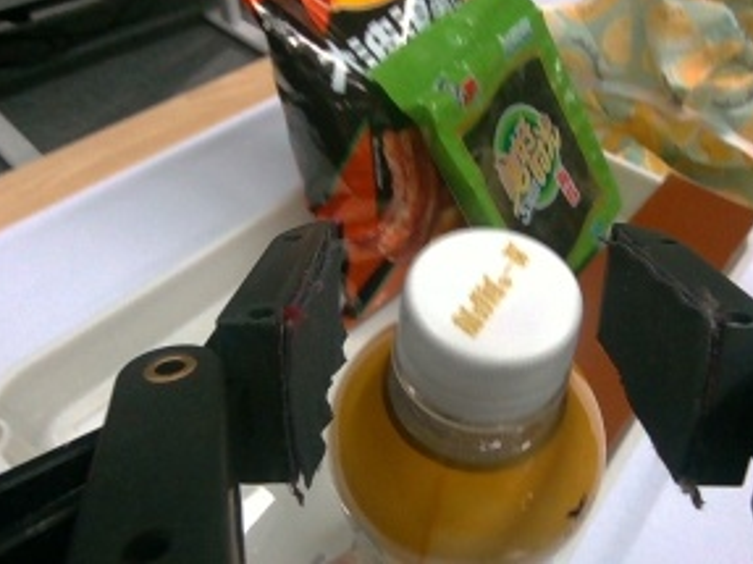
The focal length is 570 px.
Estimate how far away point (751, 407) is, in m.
0.074
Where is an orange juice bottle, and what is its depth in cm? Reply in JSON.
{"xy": [486, 310], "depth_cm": 9.0}
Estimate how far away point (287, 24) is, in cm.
22.7
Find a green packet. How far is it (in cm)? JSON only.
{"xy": [476, 80], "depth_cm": 25.4}
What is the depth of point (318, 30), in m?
0.237
